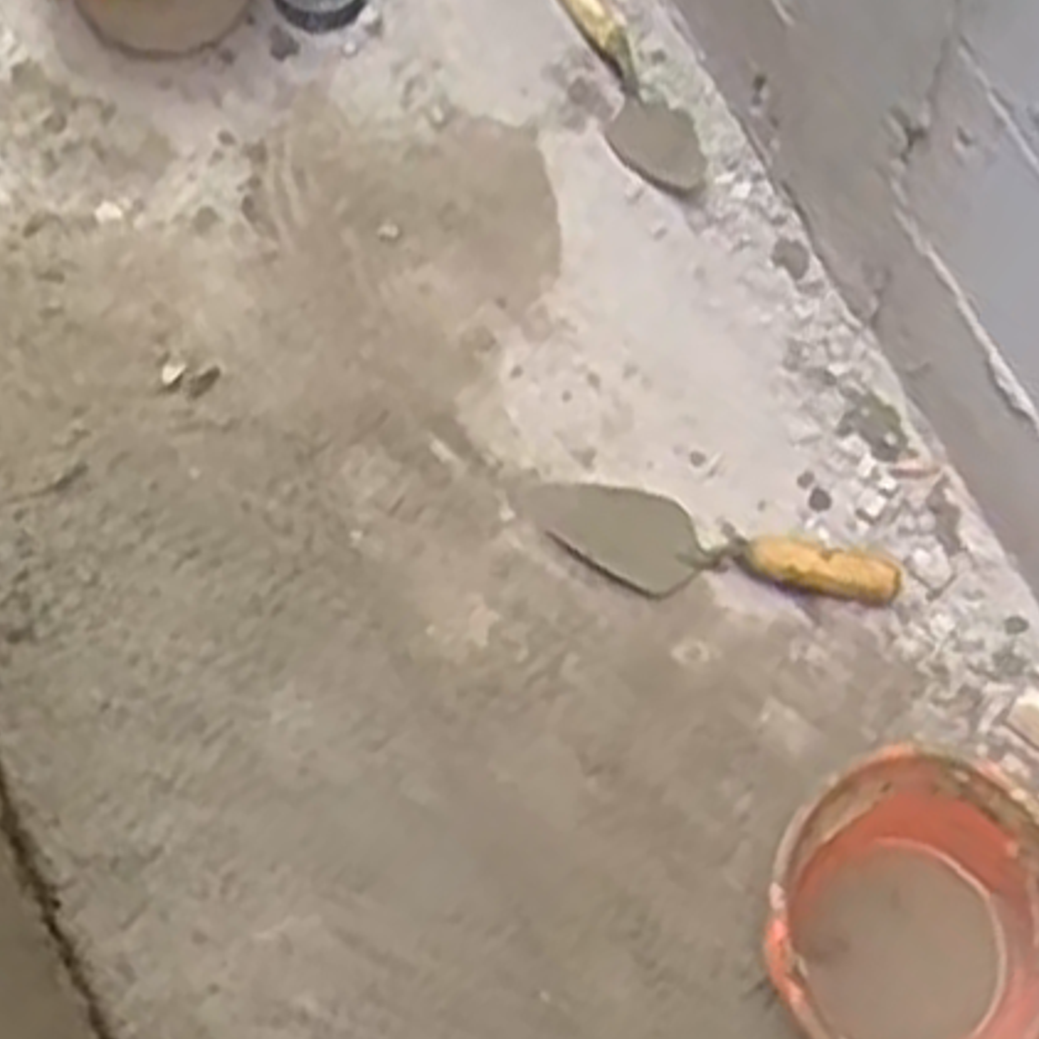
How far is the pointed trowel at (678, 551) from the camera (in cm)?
145.4
